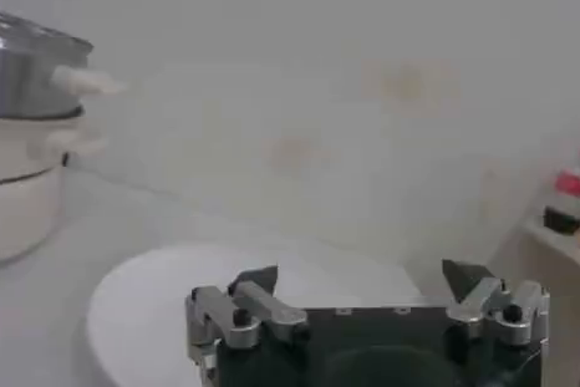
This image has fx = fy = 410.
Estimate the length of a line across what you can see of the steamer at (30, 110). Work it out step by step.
True size ≈ 22.2 cm
Edge pixels: (30, 21), (30, 250)
Size in the image = 250 - 21 = 229 px
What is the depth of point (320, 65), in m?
0.679
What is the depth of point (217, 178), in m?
0.702
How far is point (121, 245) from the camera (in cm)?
49.4
